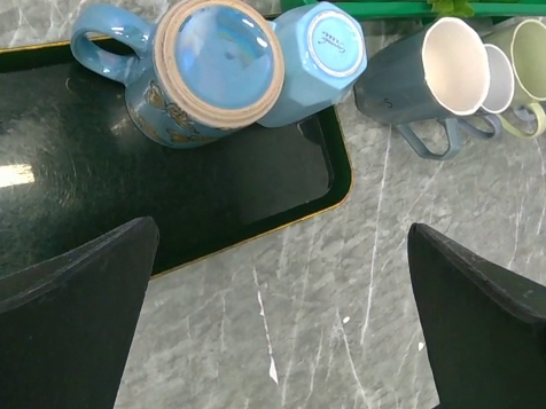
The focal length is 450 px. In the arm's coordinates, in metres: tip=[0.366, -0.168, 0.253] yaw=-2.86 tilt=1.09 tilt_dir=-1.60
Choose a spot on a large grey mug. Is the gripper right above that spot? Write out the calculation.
Large grey mug: pixel (433, 76)
Going straight down, the gripper lands at: (141, 229)
Gap right in the image ≈ 0.219 m
Gap up in the image ≈ 0.135 m
Image right, in the arm's axes = (cos(yaw), sin(yaw)) = (cos(-2.86), sin(-2.86)) = (-0.961, -0.278)
Image up, in the arm's axes = (-sin(yaw), cos(yaw)) = (0.278, -0.961)
Move = gap right × image right + gap up × image up = 0.219 × (-0.961, -0.278) + 0.135 × (0.278, -0.961) = (-0.173, -0.191) m
Target = tip + move = (0.366, -0.168) + (-0.173, -0.191) = (0.193, -0.359) m
Length of the move = √((-0.173)² + (-0.191)²) = 0.258 m
Lined up (within 0.02 m)? 0.258 ≥ 0.02, so no
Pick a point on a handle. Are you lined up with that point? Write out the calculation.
Handle: pixel (114, 22)
Going straight down, the gripper lands at: (141, 229)
Gap right in the image ≈ -0.041 m
Gap up in the image ≈ 0.121 m
Image right, in the arm's axes = (cos(yaw), sin(yaw)) = (cos(-2.86), sin(-2.86)) = (-0.961, -0.278)
Image up, in the arm's axes = (-sin(yaw), cos(yaw)) = (0.278, -0.961)
Move = gap right × image right + gap up × image up = -0.041 × (-0.961, -0.278) + 0.121 × (0.278, -0.961) = (0.073, -0.105) m
Target = tip + move = (0.366, -0.168) + (0.073, -0.105) = (0.439, -0.273) m
Length of the move = √(0.073² + (-0.105)²) = 0.128 m
Lined up (within 0.02 m)? 0.128 ≥ 0.02, so no
